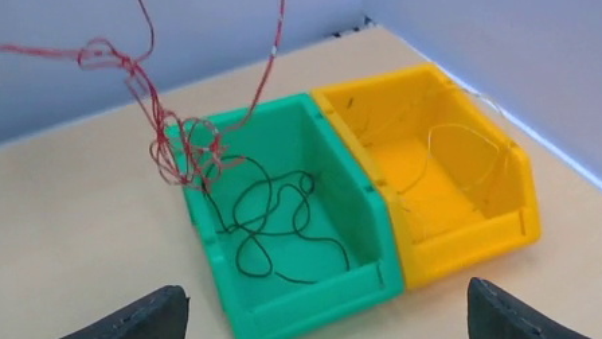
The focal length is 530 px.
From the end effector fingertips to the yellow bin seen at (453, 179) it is 0.347 metres.
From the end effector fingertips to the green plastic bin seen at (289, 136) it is 0.315 metres.
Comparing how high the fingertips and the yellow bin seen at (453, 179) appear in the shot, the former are lower.
